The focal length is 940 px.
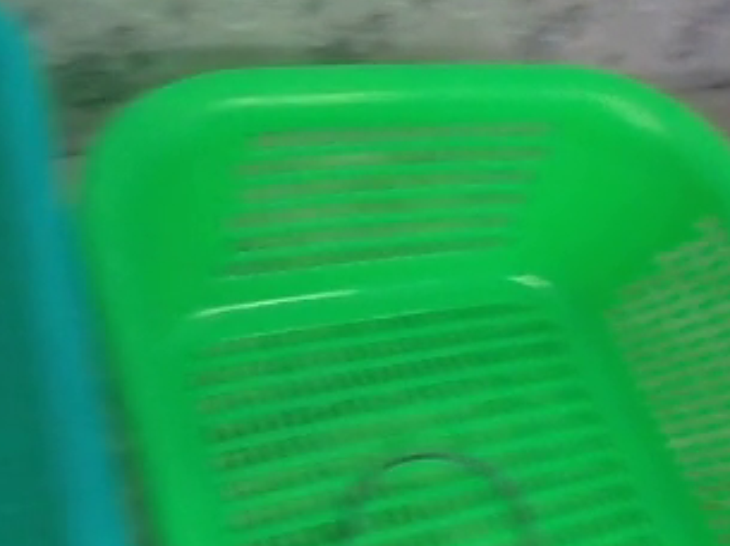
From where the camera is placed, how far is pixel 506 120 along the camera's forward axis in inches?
14.44

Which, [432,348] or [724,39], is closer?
[432,348]

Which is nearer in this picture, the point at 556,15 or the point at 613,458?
the point at 613,458

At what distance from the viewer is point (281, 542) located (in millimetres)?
325

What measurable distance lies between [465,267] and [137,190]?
0.18 meters

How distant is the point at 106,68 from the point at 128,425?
0.20 meters

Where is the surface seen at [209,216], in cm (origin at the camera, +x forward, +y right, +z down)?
(33.1, -5.4, -1.9)

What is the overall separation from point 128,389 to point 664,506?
24.6cm

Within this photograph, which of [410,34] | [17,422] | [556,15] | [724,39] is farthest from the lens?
[724,39]

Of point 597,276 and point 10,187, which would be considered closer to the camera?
point 10,187

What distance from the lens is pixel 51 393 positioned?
0.22m

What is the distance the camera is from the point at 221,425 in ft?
1.13

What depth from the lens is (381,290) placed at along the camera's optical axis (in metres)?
0.40

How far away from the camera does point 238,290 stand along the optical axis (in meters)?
0.37

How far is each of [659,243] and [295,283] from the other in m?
0.15

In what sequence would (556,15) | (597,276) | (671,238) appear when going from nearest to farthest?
(671,238) < (597,276) < (556,15)

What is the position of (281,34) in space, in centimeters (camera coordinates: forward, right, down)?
(41.5, -3.6, -10.1)

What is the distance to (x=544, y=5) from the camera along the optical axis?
1.563 ft

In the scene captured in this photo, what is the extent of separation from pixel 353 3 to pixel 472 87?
92 mm

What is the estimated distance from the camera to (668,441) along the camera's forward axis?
1.292ft

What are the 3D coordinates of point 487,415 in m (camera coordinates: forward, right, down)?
(0.386, 0.050, 0.059)

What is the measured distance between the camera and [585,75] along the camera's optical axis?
382mm

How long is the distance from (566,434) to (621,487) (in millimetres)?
31
